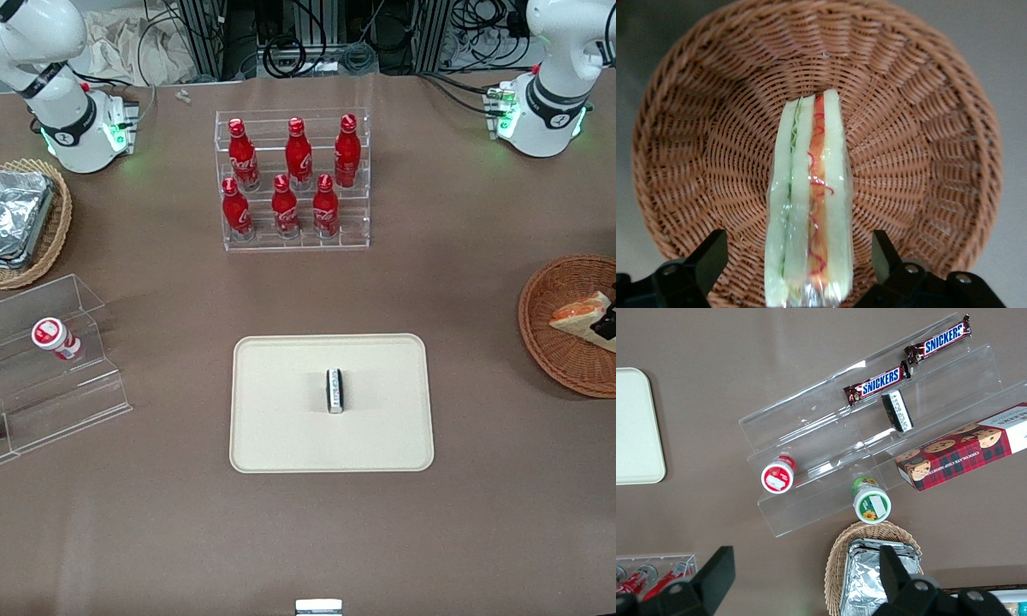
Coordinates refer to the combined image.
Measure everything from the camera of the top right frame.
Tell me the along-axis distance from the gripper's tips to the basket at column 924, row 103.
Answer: 54 mm
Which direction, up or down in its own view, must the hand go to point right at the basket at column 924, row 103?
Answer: Up
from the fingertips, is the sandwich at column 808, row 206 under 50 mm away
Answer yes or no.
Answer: Yes
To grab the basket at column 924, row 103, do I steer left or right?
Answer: Right
